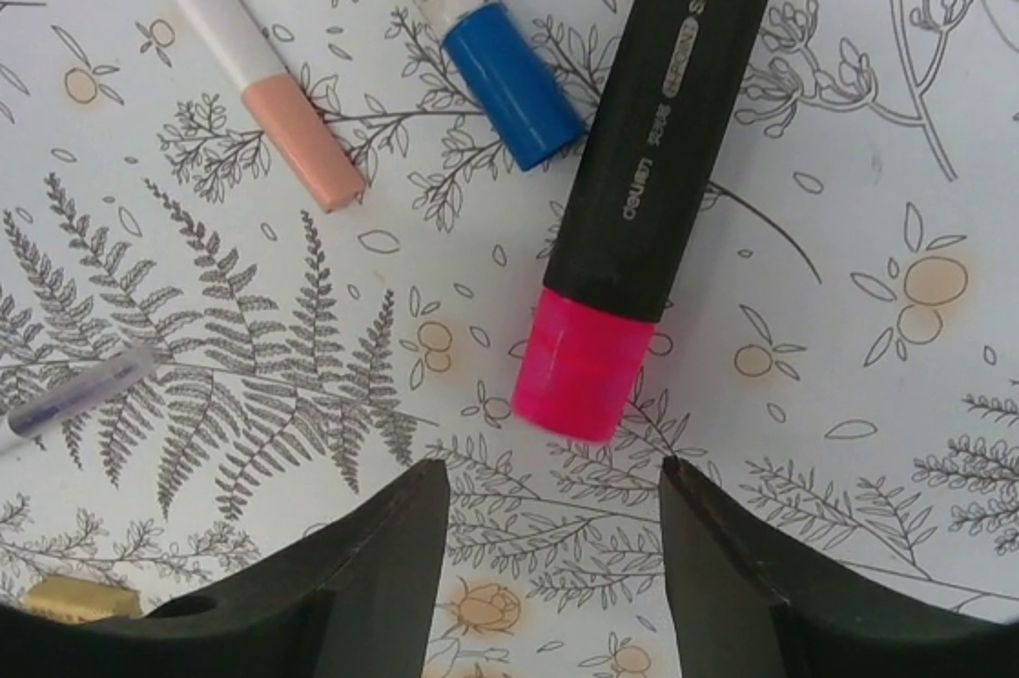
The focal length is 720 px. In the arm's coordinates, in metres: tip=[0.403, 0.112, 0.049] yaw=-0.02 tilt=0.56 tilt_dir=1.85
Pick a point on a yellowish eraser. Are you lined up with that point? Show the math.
Yellowish eraser: at (73, 602)
Where the gripper would land: (567, 440)
Gap right in the image ≈ -0.163 m
Gap up in the image ≈ -0.074 m
Image right, in the arm's axes = (cos(yaw), sin(yaw)) = (cos(-0.02), sin(-0.02)) = (1.000, -0.020)
Image up, in the arm's axes = (-sin(yaw), cos(yaw)) = (0.020, 1.000)
Move = gap right * image right + gap up * image up = -0.163 * (1.000, -0.020) + (-0.074) * (0.020, 1.000) = (-0.164, -0.071) m
New position = tip + move = (0.403, 0.112) + (-0.164, -0.071) = (0.239, 0.041) m
Distance to move = sqrt((-0.164)^2 + (-0.071)^2) = 0.179 m
Lined up (within 0.02 m)? 0.179 >= 0.02, so no
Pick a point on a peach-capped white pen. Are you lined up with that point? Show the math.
Peach-capped white pen: at (299, 130)
Where the gripper would land: (567, 440)
Gap right in the image ≈ -0.062 m
Gap up in the image ≈ 0.068 m
Image right, in the arm's axes = (cos(yaw), sin(yaw)) = (cos(-0.02), sin(-0.02)) = (1.000, -0.020)
Image up, in the arm's axes = (-sin(yaw), cos(yaw)) = (0.020, 1.000)
Move = gap right * image right + gap up * image up = -0.062 * (1.000, -0.020) + 0.068 * (0.020, 1.000) = (-0.061, 0.069) m
New position = tip + move = (0.403, 0.112) + (-0.061, 0.069) = (0.342, 0.181) m
Distance to move = sqrt((-0.061)^2 + 0.069^2) = 0.092 m
Lined up (within 0.02 m)? 0.092 >= 0.02, so no
